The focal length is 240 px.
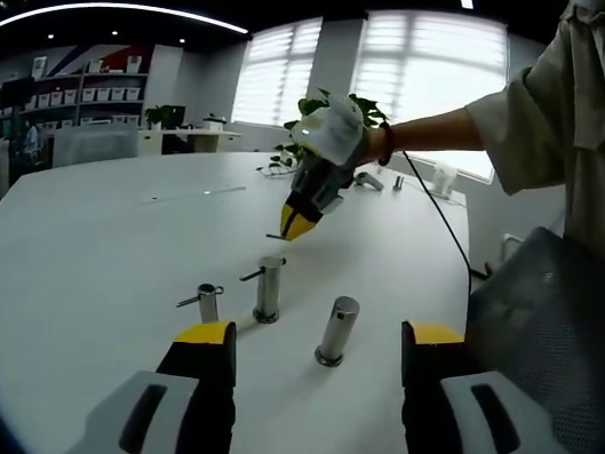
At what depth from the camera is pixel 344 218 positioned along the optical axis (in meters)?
0.54

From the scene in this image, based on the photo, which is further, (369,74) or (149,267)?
(369,74)

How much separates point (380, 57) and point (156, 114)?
2.95 metres

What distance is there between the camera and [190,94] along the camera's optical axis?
4522mm

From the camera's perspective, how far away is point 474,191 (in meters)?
1.89

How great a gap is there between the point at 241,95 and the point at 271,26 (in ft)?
4.47

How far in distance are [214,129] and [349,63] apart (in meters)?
2.21

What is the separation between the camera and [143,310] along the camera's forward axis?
0.631ft

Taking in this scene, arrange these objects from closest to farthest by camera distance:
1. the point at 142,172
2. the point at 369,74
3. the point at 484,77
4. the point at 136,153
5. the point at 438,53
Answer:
1. the point at 142,172
2. the point at 136,153
3. the point at 484,77
4. the point at 438,53
5. the point at 369,74

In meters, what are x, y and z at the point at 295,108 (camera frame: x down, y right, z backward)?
(-1.641, -0.109, -3.063)

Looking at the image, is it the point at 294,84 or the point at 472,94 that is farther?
the point at 294,84

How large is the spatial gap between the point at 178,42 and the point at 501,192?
634.1 cm

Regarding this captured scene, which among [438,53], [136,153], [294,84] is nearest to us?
[136,153]

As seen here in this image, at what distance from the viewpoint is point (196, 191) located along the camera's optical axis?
54.6cm

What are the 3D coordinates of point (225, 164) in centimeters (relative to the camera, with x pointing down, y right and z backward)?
(-25.2, -31.2, -92.3)

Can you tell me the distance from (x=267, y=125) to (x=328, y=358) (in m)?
3.67

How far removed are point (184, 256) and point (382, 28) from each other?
10.269 feet

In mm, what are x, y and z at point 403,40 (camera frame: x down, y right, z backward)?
(-2070, 1094, -1921)

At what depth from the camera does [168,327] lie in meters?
0.18

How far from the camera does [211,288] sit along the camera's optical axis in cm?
16.1

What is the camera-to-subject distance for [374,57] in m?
2.20

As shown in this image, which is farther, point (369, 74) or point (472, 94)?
point (369, 74)

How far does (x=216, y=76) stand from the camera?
4106 millimetres
